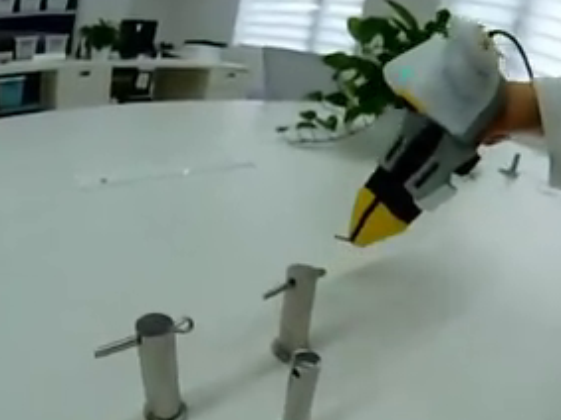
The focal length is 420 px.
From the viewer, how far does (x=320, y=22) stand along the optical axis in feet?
10.734

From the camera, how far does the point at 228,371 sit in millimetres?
250

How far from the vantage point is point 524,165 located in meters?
1.207

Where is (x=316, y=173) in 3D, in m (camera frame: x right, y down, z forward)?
(0.057, -0.059, 0.675)

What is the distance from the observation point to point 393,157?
347mm

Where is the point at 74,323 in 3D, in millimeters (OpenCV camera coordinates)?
(-151, 76, 269)

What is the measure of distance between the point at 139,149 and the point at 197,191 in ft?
0.710

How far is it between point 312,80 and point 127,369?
1.475 m

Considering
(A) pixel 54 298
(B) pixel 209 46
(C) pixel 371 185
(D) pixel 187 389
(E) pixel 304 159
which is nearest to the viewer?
(D) pixel 187 389

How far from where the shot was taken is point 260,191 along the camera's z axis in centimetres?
56.1

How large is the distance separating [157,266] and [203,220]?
108 millimetres

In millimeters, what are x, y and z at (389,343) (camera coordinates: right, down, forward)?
(81, 100, 294)

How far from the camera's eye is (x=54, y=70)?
8.079 feet

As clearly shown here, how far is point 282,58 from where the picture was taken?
1479 mm

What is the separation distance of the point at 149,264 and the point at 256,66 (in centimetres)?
371.8

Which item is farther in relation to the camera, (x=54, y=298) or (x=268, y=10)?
(x=268, y=10)

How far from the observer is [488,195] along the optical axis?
74.8 cm

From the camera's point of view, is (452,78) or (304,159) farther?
(304,159)

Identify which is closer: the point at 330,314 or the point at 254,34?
the point at 330,314

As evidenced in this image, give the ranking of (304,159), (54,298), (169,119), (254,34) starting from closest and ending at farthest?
(54,298) < (304,159) < (169,119) < (254,34)

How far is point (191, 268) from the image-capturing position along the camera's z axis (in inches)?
14.17

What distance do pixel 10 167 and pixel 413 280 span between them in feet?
1.924

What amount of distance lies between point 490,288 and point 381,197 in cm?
16.7
